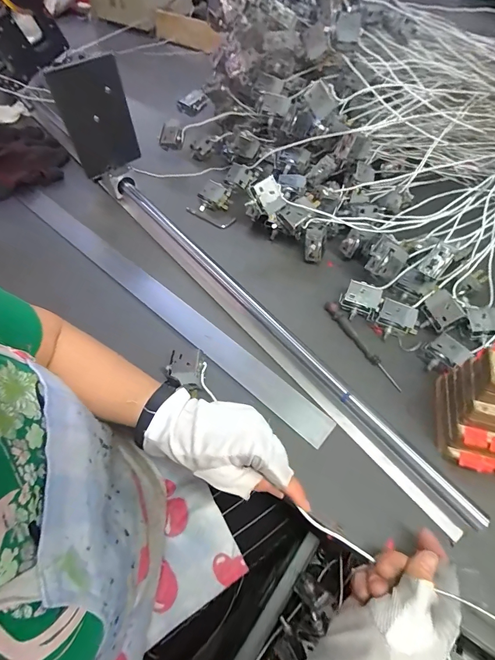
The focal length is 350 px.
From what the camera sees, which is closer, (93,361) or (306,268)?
(93,361)

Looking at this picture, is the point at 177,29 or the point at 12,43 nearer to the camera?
the point at 12,43

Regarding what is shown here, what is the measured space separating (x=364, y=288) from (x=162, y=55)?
3.099ft

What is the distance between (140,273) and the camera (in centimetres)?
51.5

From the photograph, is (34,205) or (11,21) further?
(11,21)

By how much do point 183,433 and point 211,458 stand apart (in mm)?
34

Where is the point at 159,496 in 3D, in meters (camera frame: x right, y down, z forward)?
(-0.113, 0.215, 0.456)

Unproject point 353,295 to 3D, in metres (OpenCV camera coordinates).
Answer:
(0.140, -0.045, 0.466)

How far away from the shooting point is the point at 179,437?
12.45 inches

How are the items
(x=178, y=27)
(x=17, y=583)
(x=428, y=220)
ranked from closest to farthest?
(x=17, y=583)
(x=428, y=220)
(x=178, y=27)

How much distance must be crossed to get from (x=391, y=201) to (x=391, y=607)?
0.498m

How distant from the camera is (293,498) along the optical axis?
30.8 cm

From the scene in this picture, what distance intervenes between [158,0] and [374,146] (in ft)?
2.871

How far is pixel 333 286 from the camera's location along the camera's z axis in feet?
1.680

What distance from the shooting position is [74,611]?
0.207 metres

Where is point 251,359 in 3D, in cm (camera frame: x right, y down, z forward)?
(0.5, 3.7, 43.4)

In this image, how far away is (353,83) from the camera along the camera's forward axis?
551 mm

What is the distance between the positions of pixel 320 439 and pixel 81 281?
0.402 m

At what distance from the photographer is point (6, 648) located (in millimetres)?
171

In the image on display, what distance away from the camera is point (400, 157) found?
593 mm

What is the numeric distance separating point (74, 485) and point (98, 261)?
37.5cm

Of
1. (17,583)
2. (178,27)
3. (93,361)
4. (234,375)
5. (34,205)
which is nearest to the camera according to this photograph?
(17,583)

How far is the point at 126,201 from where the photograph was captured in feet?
2.005
